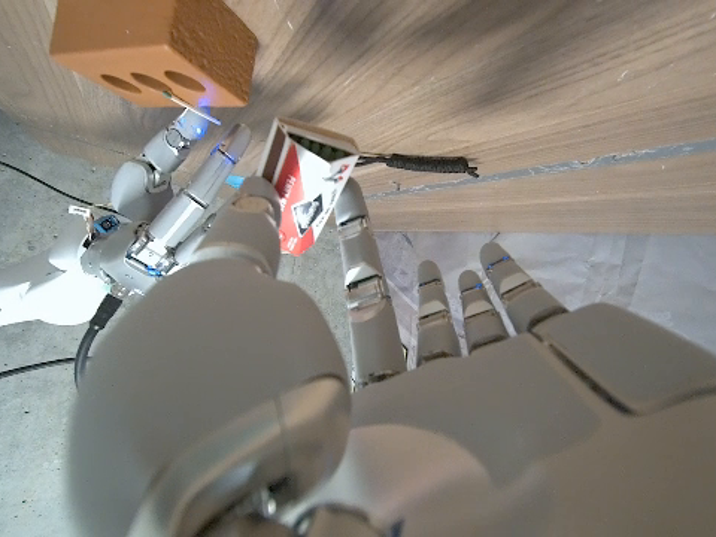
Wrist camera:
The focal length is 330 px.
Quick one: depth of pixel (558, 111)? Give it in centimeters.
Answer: I'd say 20.8 centimeters.
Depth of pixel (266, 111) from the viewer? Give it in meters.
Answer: I'd say 0.312 meters.
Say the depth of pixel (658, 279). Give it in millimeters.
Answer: Looks like 410 millimeters.
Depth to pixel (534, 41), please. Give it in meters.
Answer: Maybe 0.159 meters.
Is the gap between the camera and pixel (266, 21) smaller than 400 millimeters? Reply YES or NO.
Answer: YES
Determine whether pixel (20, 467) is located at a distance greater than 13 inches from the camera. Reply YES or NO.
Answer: YES
